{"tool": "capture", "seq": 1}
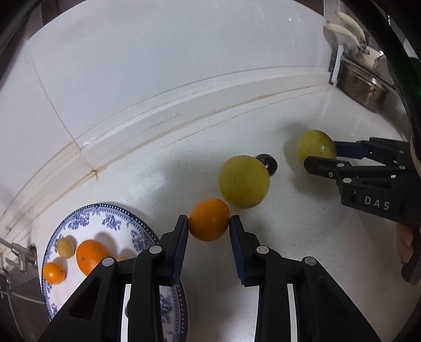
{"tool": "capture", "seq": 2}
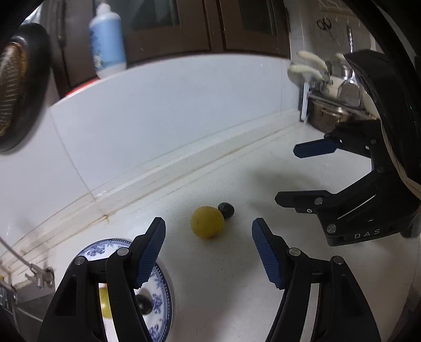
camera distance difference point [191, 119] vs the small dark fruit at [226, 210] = 2.7 in
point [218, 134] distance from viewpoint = 14.8 in
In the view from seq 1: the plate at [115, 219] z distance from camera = 6.0 in
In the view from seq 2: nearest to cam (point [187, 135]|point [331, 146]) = point [331, 146]
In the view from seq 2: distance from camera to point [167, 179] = 13.3 in
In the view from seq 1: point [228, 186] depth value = 5.4 in
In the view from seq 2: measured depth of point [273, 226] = 9.3 in
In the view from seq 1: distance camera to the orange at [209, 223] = 4.3 in
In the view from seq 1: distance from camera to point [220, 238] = 5.7 in
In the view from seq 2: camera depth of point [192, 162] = 14.1 in
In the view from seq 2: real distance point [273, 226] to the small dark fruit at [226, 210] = 3.2 in
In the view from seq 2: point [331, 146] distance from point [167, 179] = 11.9 in
